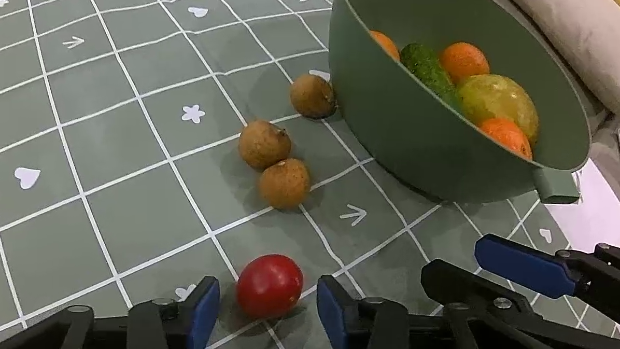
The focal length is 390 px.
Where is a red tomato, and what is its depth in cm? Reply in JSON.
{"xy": [269, 286], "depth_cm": 15.7}
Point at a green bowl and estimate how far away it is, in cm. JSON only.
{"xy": [396, 137], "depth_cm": 18.7}
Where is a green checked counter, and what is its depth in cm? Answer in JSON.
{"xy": [59, 116], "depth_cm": 19.7}
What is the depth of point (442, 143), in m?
0.165
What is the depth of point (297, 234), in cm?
19.5
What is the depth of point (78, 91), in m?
0.209
